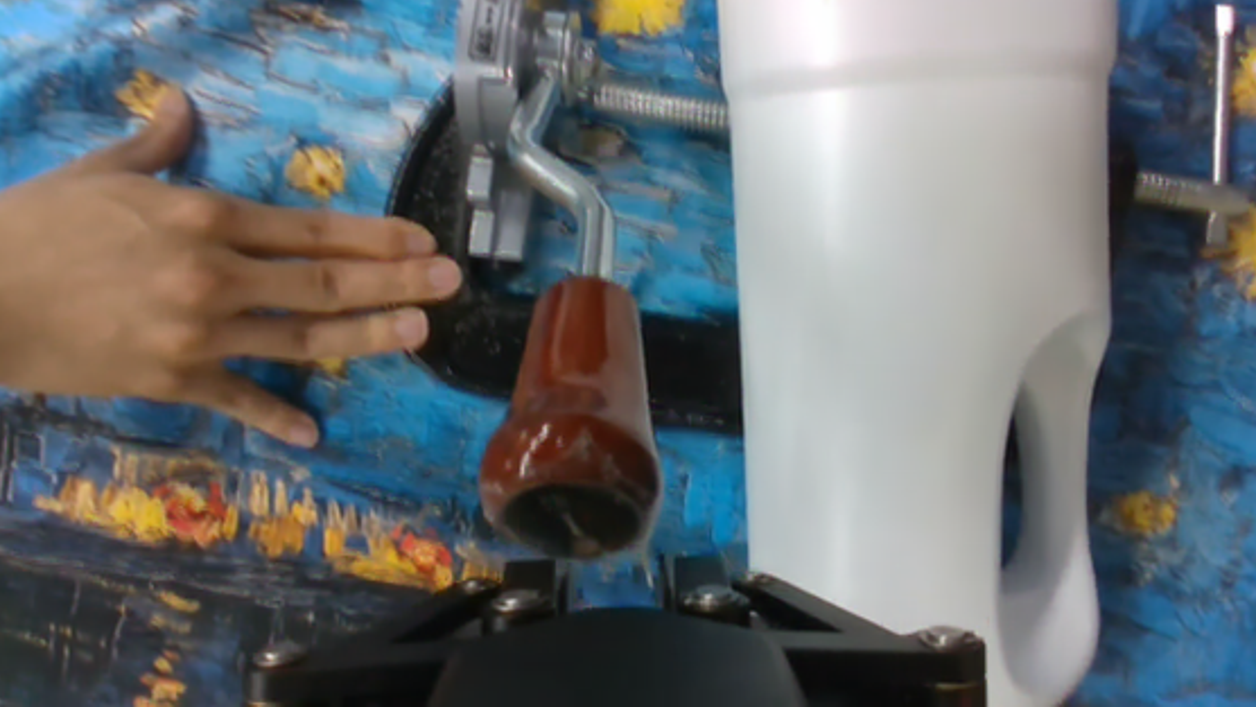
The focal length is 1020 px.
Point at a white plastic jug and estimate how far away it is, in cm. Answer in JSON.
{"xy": [916, 32], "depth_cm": 29.7}
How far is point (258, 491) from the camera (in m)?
0.431
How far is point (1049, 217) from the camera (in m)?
0.316
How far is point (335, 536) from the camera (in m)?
0.429
